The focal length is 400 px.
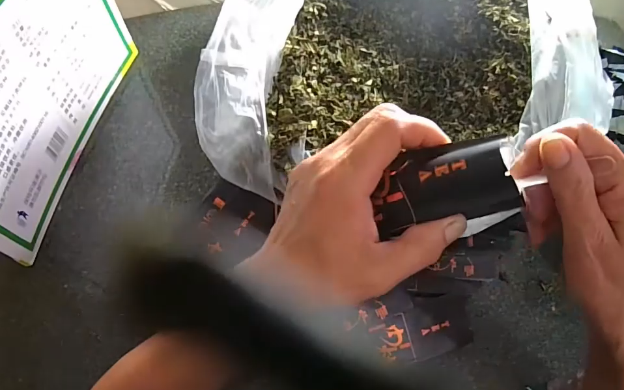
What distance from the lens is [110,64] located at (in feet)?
1.56

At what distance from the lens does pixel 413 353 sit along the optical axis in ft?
1.15

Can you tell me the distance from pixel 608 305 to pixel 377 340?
9.09 inches

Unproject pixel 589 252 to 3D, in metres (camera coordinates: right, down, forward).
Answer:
(0.135, 0.027, 0.159)

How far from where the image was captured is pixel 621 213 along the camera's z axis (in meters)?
0.15

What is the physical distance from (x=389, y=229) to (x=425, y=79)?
231mm

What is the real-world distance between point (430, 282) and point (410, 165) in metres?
0.20

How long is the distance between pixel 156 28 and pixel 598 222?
2.056 ft

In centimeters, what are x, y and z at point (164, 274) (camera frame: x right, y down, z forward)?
(-15.1, 8.1, 38.5)

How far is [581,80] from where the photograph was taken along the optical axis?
28.9 cm

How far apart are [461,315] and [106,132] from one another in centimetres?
48.0

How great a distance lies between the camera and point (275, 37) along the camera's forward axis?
0.34 m

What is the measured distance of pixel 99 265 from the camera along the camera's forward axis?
393 millimetres

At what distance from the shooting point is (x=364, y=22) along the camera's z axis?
1.278 ft

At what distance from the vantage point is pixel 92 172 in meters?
0.45

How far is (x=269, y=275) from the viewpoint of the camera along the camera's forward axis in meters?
0.23

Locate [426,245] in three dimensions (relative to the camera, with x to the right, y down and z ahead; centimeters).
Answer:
(5.9, 2.6, 20.1)
